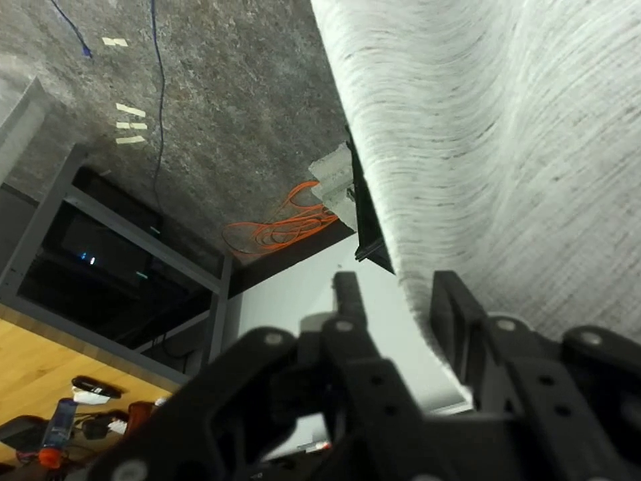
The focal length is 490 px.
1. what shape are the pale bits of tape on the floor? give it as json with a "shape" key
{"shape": "rectangular strip"}
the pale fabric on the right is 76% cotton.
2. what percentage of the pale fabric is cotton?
76%
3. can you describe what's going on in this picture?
it's a tilted view of a room with a rough grey floor, a big sheet of pale fabric on the right and black gripper parts along the bottom. there's a cable bundle on the floor by a white wall. on the left, a metal frame stands next to a wooden surface with some clutter on it.
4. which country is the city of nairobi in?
kenya
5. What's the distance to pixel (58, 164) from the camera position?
Depth: 2.12 meters.
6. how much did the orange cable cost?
can't tell from the photo
